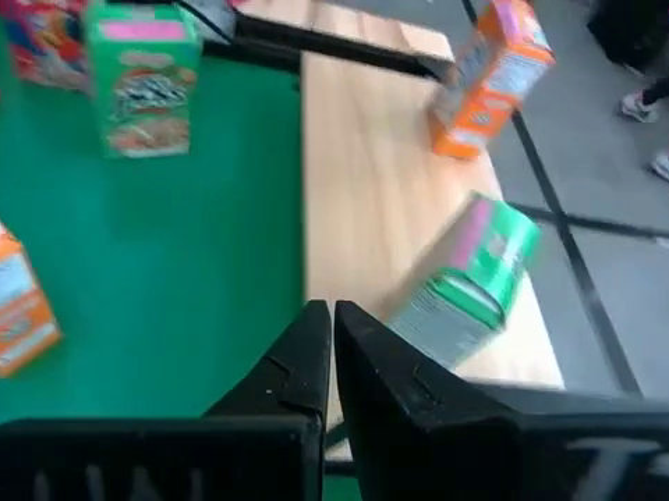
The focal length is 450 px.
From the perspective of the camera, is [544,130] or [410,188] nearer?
[410,188]

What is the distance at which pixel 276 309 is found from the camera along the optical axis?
358 millimetres

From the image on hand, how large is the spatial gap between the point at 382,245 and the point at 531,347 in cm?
13.6

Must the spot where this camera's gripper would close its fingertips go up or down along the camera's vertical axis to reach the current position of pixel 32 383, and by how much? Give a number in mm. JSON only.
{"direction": "down", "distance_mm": 67}

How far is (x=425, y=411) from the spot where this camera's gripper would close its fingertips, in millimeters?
50

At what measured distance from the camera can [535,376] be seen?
0.345 metres

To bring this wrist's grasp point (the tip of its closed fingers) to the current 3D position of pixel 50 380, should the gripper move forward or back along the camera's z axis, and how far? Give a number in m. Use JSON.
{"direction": "forward", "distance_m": 0.167}

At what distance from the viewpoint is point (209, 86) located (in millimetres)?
479

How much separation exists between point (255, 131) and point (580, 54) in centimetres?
297.0

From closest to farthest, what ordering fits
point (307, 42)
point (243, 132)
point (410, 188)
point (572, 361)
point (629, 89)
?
point (410, 188)
point (243, 132)
point (307, 42)
point (572, 361)
point (629, 89)

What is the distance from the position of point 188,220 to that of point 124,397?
15.2 centimetres

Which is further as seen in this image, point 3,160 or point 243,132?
point 243,132

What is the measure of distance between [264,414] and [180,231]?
0.334 meters

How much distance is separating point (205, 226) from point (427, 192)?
19.9 centimetres

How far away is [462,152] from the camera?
1.483ft

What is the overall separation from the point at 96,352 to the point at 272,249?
15.8 centimetres

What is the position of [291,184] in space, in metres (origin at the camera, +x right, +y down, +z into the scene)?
(-0.042, -0.064, 0.436)

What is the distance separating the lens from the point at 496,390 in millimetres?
171

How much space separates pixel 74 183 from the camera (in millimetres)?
362

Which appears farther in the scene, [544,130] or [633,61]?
[633,61]

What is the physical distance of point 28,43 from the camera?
372 mm

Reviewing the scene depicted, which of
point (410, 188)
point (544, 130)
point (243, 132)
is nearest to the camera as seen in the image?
point (410, 188)

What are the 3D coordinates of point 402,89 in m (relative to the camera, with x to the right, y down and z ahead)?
(0.072, -0.174, 0.500)

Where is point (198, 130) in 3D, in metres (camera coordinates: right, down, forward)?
(-0.134, -0.119, 0.438)

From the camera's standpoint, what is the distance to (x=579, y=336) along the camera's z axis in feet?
5.081

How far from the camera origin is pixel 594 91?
2585mm

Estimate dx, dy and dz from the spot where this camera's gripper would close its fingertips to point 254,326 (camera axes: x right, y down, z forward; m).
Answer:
(-0.063, 0.040, 0.234)
